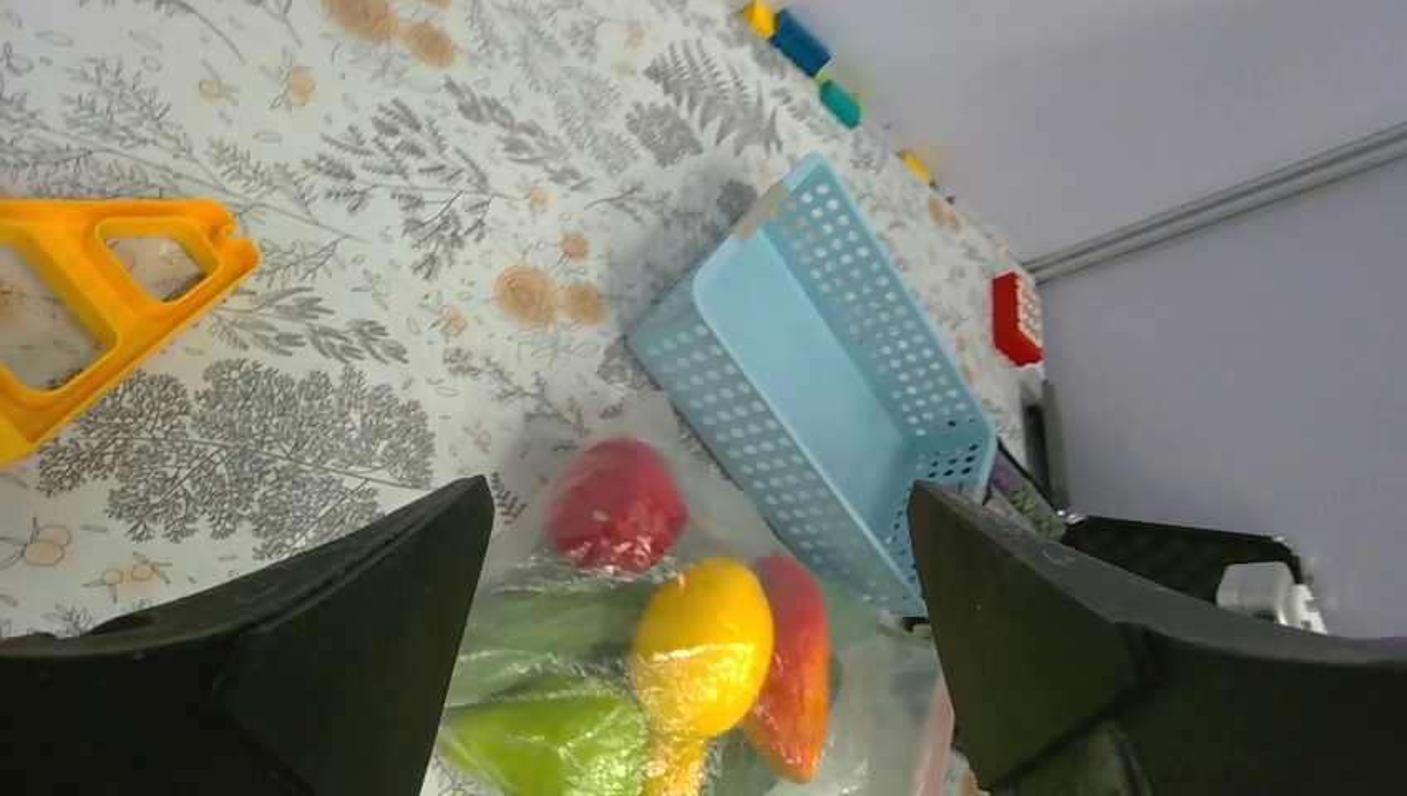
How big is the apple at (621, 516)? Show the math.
Physical span: about 6.9 cm
Edges: (570, 464), (661, 556)
Span in pixels = sqrt((661 - 570)^2 + (556 - 464)^2) = 129 px
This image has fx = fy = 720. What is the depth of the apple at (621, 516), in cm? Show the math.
Depth = focal length * physical span / span in pixels = 720 * 6.9 / 129 = 38.5 cm
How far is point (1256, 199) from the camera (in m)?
0.831
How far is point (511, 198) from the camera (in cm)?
43.7
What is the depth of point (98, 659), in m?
0.054
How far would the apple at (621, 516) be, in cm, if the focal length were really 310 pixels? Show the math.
Depth = focal length * physical span / span in pixels = 310 * 6.9 / 129 = 16.6 cm
